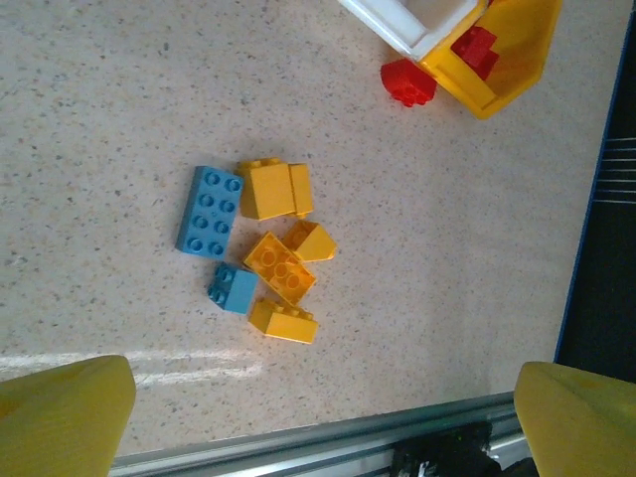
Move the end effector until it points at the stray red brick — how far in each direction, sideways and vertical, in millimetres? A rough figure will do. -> 75 millimetres right; 40 millimetres up
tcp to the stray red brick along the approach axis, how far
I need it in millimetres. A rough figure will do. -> 313 millimetres
